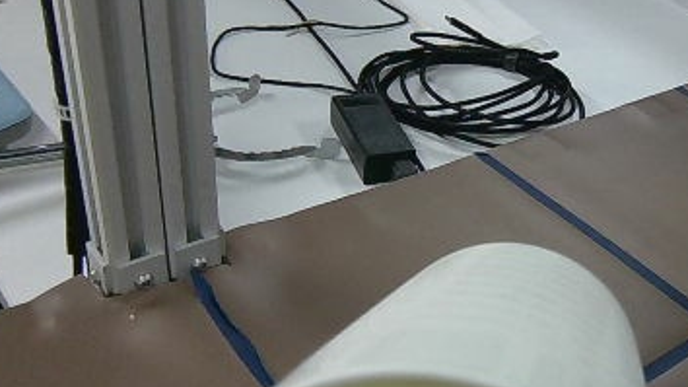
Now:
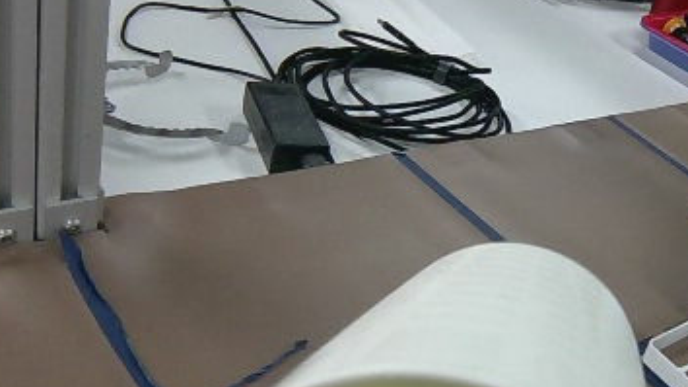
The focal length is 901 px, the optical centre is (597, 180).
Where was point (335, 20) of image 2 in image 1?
[404, 20]
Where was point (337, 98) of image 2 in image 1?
[415, 99]
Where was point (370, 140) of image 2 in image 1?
[451, 138]
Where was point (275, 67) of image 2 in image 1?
[355, 76]
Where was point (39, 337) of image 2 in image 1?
[188, 370]
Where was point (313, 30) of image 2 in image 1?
[386, 33]
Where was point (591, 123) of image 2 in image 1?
[662, 97]
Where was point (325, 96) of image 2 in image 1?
[404, 99]
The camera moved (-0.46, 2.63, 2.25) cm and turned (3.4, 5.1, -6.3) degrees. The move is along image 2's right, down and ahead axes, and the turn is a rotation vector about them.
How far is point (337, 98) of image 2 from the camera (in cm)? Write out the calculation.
Match in image 1: (415, 99)
Lens distortion: small
Without the rotation = (415, 99) rotated by (-3.4, -5.1, 6.3) degrees = (338, 127)
Parallax in y = 127 - 98 = 29 px
Pixels from centre = 127 - 180 = -53 px
Depth = (focal length × move down - pixels from centre × move ahead) / parallax = (901 × 2.63 - (-53) × 2.25) / 29 = (2369.63 - (-119.25)) / 29 = 2488.88 / 29 = 85.8 cm
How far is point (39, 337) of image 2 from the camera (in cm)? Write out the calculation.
Match in image 1: (188, 370)
Lens distortion: small
Without the rotation = (188, 370) rotated by (-3.4, -5.1, 6.3) degrees = (58, 383)
Parallax in y = 383 - 337 = 46 px
Pixels from centre = 383 - 180 = 203 px
Depth = (focal length × move down - pixels from centre × move ahead) / parallax = (901 × 2.63 - 203 × 2.25) / 46 = (2369.63 - 456.75) / 46 = 1912.88 / 46 = 41.6 cm
